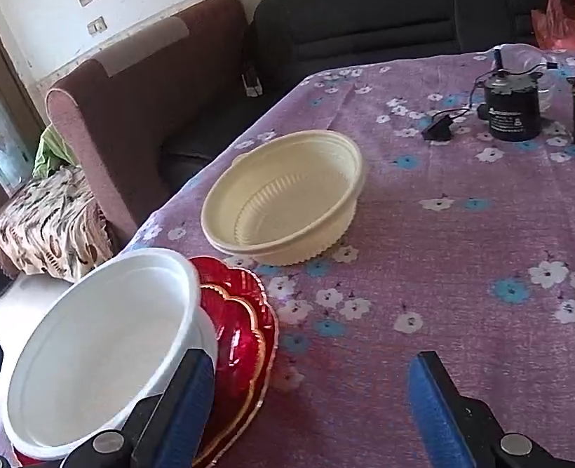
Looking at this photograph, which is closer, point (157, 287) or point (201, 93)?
point (157, 287)

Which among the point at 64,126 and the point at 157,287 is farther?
the point at 64,126

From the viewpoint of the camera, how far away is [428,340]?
0.815ft

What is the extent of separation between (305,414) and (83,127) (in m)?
1.275

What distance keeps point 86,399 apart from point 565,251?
33.8cm

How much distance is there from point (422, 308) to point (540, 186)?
159 millimetres

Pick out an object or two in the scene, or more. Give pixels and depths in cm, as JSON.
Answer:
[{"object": "purple flowered cloth", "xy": [562, 323], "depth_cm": 21.6}, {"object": "plates", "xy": [242, 323], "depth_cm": 26.0}, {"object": "bowl", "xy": [106, 358], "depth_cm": 27.0}]

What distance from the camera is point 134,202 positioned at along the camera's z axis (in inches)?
56.61

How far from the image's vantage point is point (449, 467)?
74 mm

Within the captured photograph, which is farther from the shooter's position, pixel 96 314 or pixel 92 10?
pixel 92 10

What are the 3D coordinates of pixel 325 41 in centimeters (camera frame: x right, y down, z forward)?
(13.5, -72.8, 150.8)

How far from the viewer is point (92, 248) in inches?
64.78

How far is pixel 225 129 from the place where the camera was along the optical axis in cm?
144.6

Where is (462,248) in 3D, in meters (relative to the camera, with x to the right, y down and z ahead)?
(0.127, 0.010, 0.297)

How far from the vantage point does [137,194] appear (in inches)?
56.64

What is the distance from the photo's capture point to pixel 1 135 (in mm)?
2700

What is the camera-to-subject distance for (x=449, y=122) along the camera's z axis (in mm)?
421

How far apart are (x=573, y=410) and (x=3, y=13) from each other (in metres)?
3.763
